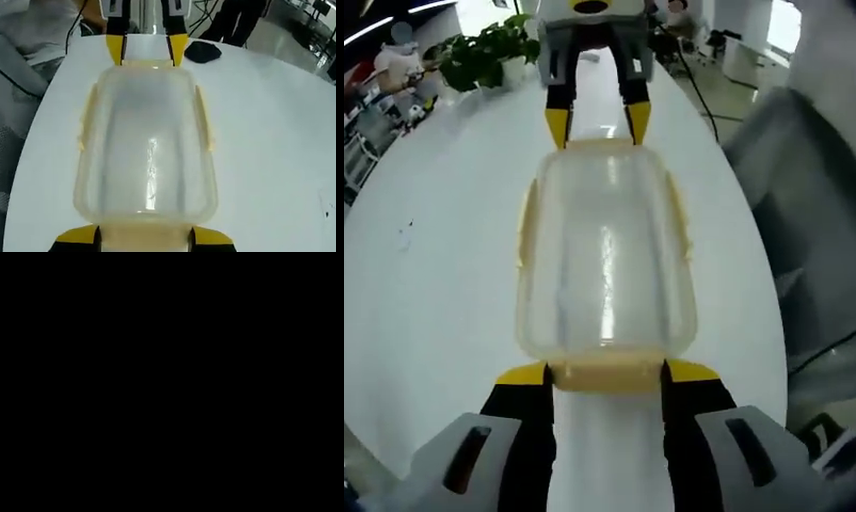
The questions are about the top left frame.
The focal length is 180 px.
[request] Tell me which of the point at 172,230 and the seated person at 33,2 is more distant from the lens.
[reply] The seated person at 33,2.
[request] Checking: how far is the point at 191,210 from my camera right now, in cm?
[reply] 20.4cm.
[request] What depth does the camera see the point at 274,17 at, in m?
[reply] 3.221m.
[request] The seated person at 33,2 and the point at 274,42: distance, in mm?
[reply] 3215mm.
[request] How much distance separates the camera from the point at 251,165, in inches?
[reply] 10.9in.
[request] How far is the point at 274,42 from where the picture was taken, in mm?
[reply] 2440mm.
